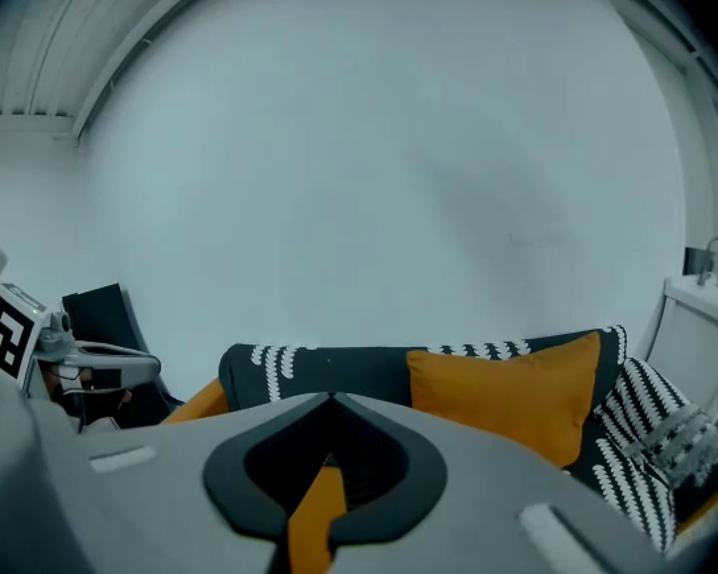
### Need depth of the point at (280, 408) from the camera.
8.0 centimetres

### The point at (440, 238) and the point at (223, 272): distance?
71.0 centimetres

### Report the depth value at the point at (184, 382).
83.8 centimetres

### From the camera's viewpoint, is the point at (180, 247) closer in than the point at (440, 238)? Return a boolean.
false

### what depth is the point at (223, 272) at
62.4 centimetres

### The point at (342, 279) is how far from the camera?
56.7 centimetres

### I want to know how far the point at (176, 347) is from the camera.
77.5 centimetres

